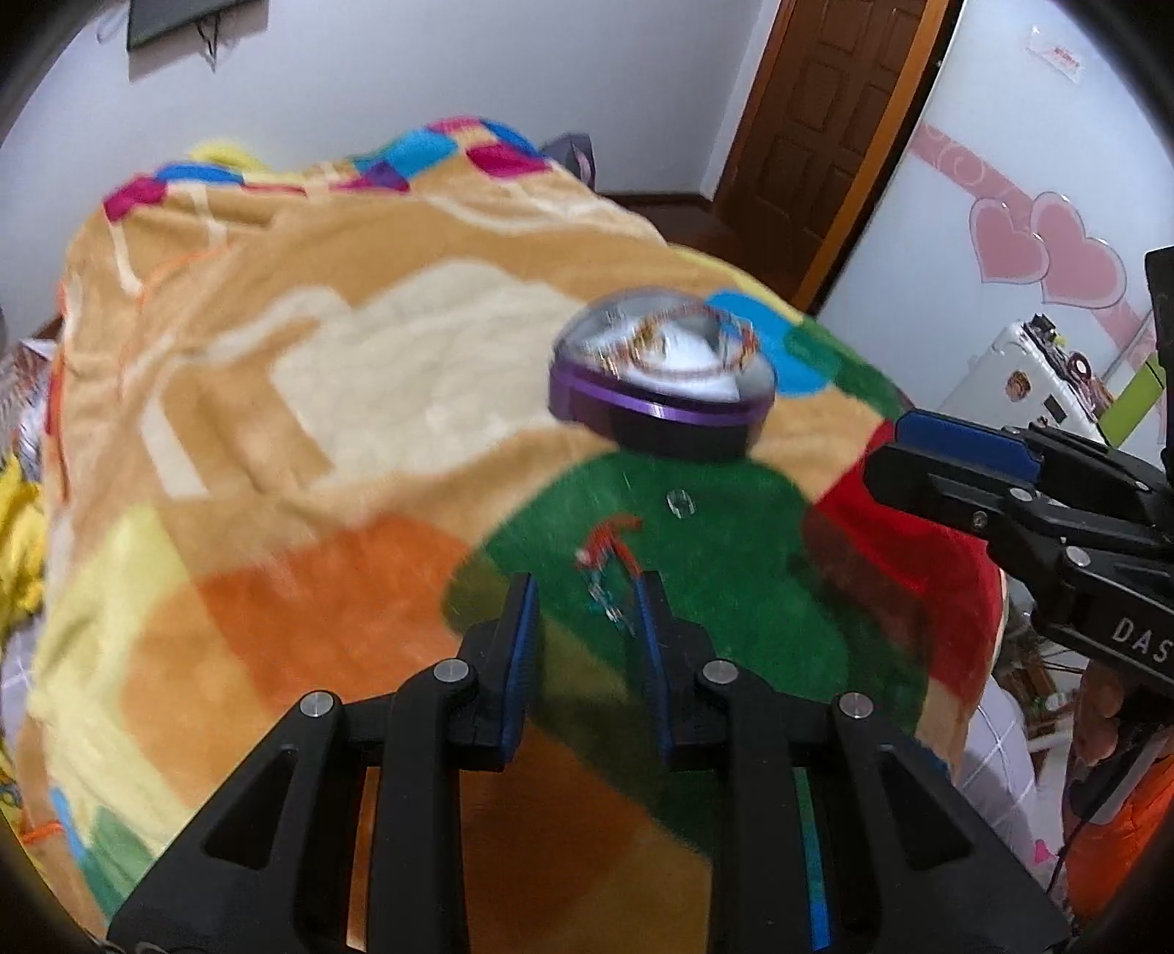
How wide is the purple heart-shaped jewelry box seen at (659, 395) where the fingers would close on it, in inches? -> 3.8 in
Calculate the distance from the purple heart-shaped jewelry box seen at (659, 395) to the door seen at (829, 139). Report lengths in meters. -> 1.895 m
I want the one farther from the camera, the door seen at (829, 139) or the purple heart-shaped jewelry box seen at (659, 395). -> the door
